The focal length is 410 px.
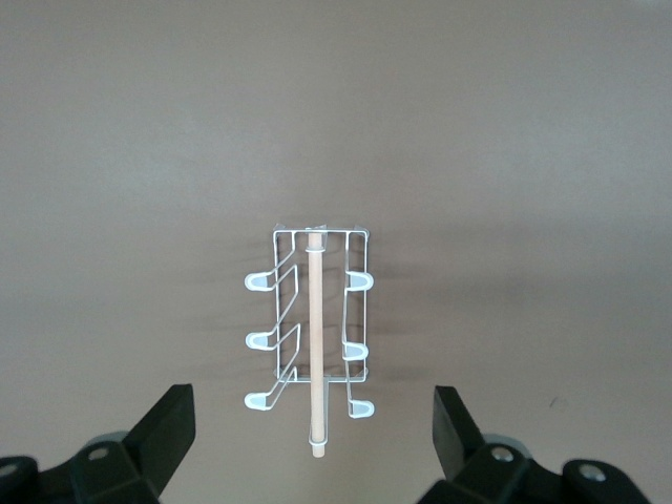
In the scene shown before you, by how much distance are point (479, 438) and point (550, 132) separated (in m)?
0.56

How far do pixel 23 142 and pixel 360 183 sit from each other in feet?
1.55

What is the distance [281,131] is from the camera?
0.56 meters

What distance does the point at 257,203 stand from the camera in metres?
0.58

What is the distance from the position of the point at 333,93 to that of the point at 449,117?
0.16 metres

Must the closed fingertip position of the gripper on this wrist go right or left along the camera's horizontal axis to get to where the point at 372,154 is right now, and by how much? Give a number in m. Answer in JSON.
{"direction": "right", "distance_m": 0.056}

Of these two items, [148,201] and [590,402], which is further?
[590,402]

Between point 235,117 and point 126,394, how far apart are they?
1.475ft

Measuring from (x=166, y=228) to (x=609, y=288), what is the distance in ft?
2.16

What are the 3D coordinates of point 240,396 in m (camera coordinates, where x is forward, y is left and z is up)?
(0.625, 0.151, -0.215)

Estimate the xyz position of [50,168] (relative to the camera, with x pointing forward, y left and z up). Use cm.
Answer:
(56.7, 40.6, 12.4)

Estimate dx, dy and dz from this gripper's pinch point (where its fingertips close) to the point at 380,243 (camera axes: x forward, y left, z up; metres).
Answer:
(0.424, -0.070, 0.082)

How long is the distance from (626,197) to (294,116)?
1.600 ft

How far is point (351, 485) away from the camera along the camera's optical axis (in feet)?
2.14

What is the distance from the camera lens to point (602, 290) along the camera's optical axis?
602 mm

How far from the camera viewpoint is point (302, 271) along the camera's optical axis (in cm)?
59.3

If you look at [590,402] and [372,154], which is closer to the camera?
[372,154]

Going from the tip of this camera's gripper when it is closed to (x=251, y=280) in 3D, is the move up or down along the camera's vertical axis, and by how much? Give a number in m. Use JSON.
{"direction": "up", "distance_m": 0.036}

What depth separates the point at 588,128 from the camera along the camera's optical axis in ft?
1.85

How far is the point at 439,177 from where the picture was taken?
57.4 cm

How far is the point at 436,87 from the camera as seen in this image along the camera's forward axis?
55.4 centimetres

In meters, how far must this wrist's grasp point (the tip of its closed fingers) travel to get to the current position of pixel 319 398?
0.29

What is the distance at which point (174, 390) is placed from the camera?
0.15 meters

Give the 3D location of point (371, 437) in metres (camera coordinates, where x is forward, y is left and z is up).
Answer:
(0.638, -0.050, -0.285)

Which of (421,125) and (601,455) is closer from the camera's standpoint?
(421,125)
